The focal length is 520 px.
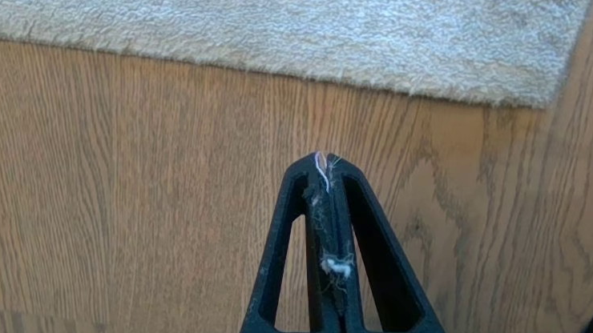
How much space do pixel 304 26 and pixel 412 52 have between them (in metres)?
0.084

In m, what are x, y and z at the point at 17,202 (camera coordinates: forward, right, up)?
(0.480, -0.265, -0.035)

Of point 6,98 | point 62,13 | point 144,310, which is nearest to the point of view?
point 62,13

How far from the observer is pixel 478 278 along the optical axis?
510 mm

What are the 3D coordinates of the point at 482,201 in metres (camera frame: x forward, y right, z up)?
(0.479, 0.168, -0.033)

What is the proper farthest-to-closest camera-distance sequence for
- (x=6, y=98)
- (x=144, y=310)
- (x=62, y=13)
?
(x=144, y=310) → (x=6, y=98) → (x=62, y=13)

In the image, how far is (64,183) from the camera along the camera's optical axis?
1.545ft

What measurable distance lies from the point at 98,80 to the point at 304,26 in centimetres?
17.8

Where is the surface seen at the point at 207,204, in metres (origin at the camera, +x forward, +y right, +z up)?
(0.479, -0.083, -0.036)

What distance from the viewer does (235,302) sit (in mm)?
520

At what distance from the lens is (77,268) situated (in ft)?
1.659

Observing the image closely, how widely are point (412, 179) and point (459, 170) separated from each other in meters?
0.042

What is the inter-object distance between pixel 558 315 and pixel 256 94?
37.6 cm

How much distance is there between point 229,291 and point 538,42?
0.351 metres

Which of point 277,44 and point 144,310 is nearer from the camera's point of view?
point 277,44

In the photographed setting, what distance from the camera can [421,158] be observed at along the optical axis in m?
0.464

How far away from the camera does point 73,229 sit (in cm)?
48.9

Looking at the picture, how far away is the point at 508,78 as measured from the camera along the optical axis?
0.413 metres

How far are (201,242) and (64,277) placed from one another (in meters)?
0.149

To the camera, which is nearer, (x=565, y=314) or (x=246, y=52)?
(x=246, y=52)

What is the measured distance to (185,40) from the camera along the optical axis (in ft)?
1.356

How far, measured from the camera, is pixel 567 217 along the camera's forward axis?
0.484 meters
